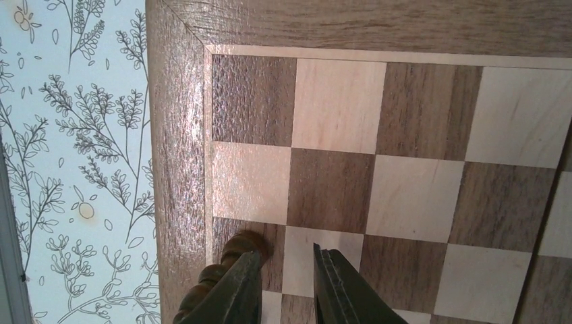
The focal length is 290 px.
how far in front of the tool tip is the board at (411,196), along the approach
Reply in plain English.
=> The board at (411,196) is 1.7 cm ahead.
Would the tool's pointing direction hit within 3 cm of the board at (411,196)?
=> no
